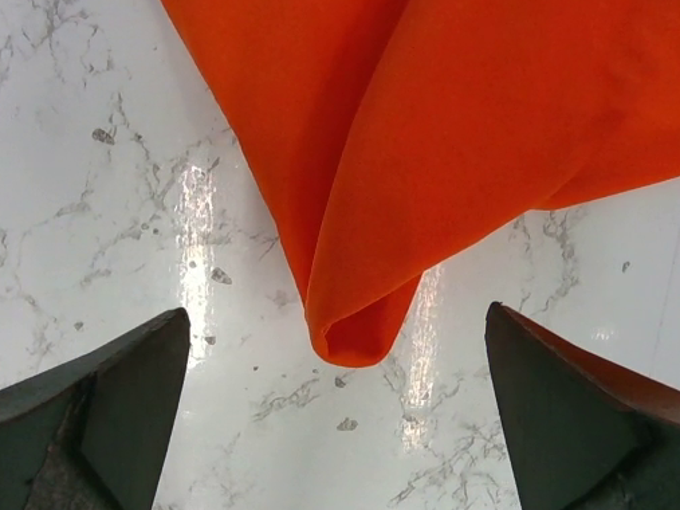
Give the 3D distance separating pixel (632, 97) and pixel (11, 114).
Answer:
11.1 inches
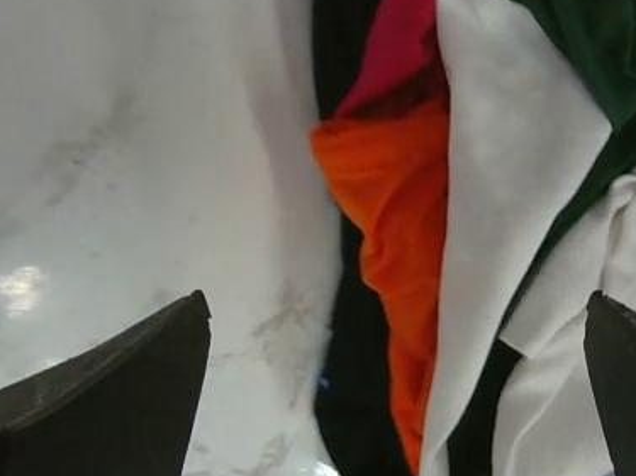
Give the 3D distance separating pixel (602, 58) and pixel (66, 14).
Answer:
6.0 inches
